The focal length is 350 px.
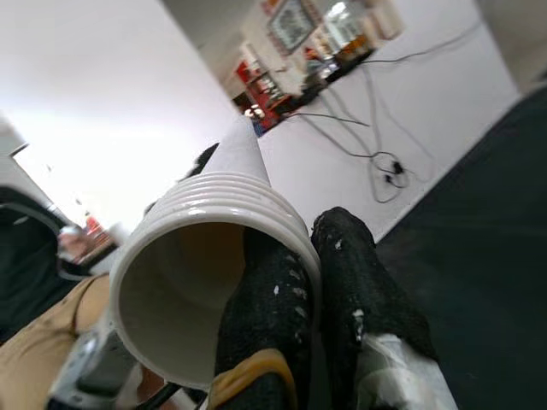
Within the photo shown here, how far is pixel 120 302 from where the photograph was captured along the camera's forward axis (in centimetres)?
7.9

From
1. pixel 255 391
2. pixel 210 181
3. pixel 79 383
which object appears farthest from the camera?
pixel 79 383

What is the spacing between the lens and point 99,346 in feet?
0.811

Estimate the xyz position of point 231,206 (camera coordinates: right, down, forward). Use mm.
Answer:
(-9, 1, 72)

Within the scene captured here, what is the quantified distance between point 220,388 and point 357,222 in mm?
48

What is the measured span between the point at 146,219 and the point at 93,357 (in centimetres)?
23.1

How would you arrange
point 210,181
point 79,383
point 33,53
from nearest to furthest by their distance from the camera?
1. point 210,181
2. point 79,383
3. point 33,53

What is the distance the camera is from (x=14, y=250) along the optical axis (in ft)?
2.889

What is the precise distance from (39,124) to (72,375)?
2.917ft

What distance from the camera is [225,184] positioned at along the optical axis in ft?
0.266

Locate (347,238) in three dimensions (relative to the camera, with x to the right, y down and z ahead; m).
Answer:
(0.015, 0.008, 0.075)

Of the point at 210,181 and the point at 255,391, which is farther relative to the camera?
the point at 210,181

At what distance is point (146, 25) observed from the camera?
95.1 cm

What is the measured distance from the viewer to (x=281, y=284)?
62mm

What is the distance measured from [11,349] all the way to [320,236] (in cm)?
107.1

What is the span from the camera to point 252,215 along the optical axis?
70mm

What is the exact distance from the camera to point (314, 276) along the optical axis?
72 mm

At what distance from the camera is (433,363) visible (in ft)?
0.203

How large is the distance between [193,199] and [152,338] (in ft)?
0.130

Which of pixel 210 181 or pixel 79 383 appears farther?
pixel 79 383

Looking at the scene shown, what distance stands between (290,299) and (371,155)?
1372 mm

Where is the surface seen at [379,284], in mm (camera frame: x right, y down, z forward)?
(19, 15, 64)
